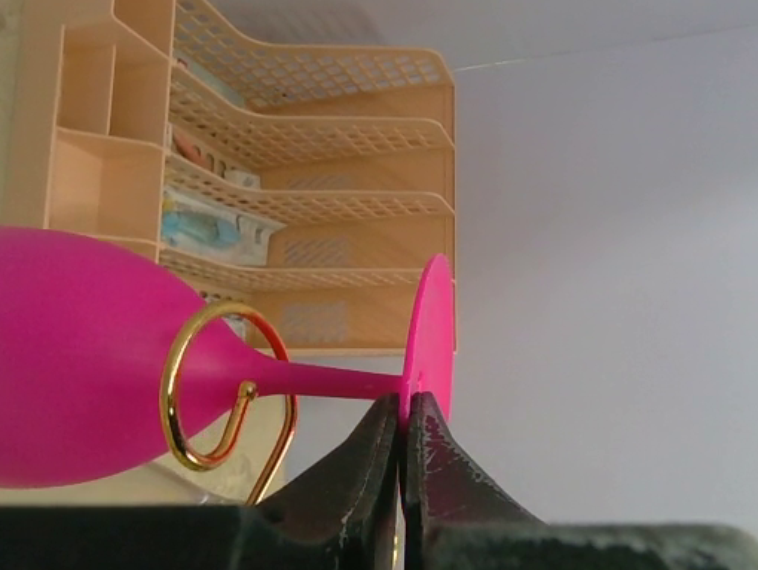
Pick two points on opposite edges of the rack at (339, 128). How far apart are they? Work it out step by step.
Actual size ≈ 41.9 cm
Edges: (20, 72), (454, 236)
Apparent size = √((454 − 20)² + (236 − 72)²) = 464 px
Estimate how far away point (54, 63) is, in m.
0.435
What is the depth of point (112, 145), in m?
0.454
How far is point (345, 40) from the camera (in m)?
0.706
